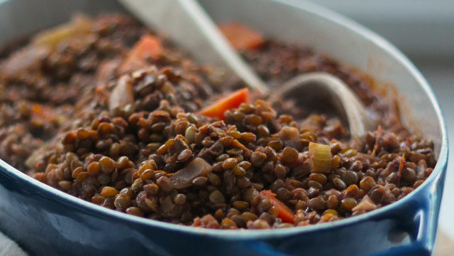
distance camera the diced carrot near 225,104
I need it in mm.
About 339 mm
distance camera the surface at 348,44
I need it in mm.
About 408 mm
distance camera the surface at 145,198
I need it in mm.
About 289 mm
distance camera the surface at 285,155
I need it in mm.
About 305 mm
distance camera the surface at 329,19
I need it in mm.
About 415 mm
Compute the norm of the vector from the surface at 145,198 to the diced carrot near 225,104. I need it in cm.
About 6.4 cm
